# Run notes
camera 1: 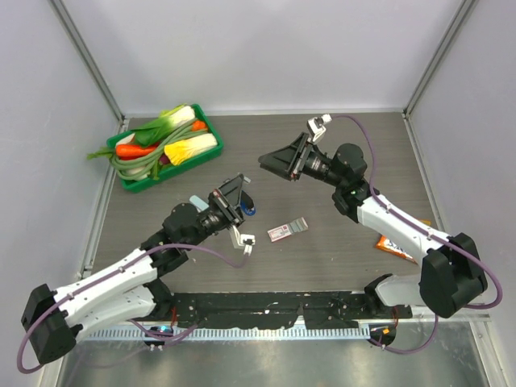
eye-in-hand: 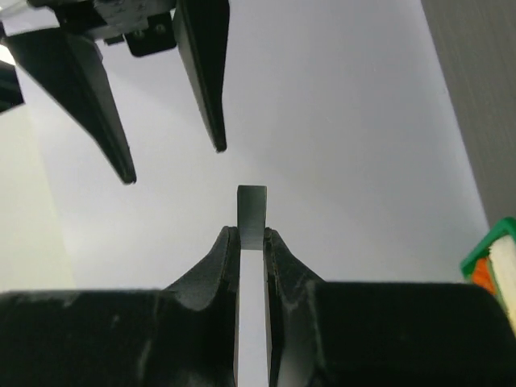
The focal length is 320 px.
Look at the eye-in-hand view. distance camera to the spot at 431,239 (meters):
0.60
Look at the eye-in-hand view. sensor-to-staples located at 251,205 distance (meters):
0.14
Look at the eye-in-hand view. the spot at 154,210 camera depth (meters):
0.71
